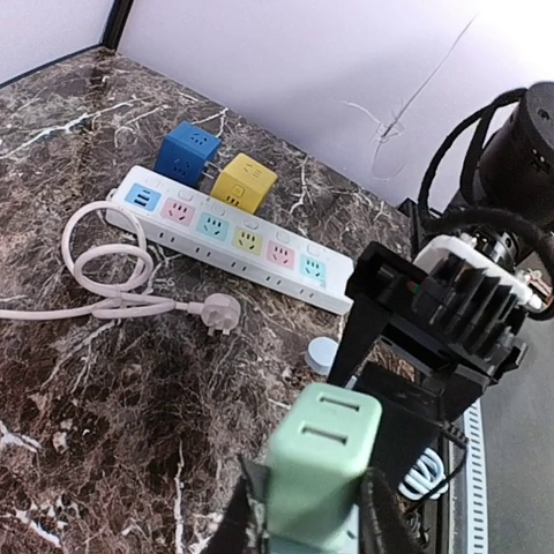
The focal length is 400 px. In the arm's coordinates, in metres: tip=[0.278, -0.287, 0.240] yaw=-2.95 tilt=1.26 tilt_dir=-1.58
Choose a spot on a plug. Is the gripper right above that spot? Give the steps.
Plug: pixel (222, 308)
Spot straight below the gripper: (322, 489)
Error right in the picture ≈ 0.012 m (measured in the arm's xy plane; from this camera angle, the point appears left of the landing spot)
Error up in the picture ≈ 0.207 m
Picture right, in the arm's axes = (cos(yaw), sin(yaw)) = (cos(-2.95), sin(-2.95)) = (-0.982, -0.190)
Picture up, in the arm's axes = (-sin(yaw), cos(yaw)) = (0.190, -0.982)
Move = error right × picture right + error up × picture up = 0.012 × (-0.982, -0.190) + 0.207 × (0.190, -0.982) = (0.028, -0.206) m
Goal = tip + move = (0.278, -0.287) + (0.028, -0.206) = (0.306, -0.493) m
Distance to move = √(0.028² + (-0.206)²) = 0.208 m
Lined up (within 0.02 m)? 0.208 ≥ 0.02, so no
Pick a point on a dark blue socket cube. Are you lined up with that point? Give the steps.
Dark blue socket cube: pixel (191, 147)
Spot straight below the gripper: (322, 489)
Error right in the picture ≈ -0.077 m
Error up in the picture ≈ 0.394 m
Picture right, in the arm's axes = (cos(yaw), sin(yaw)) = (cos(-2.95), sin(-2.95)) = (-0.982, -0.190)
Picture up, in the arm's axes = (-sin(yaw), cos(yaw)) = (0.190, -0.982)
Move = error right × picture right + error up × picture up = -0.077 × (-0.982, -0.190) + 0.394 × (0.190, -0.982) = (0.150, -0.372) m
Goal = tip + move = (0.278, -0.287) + (0.150, -0.372) = (0.428, -0.659) m
Distance to move = √(0.150² + (-0.372)²) = 0.401 m
Lined up (within 0.02 m)? 0.401 ≥ 0.02, so no
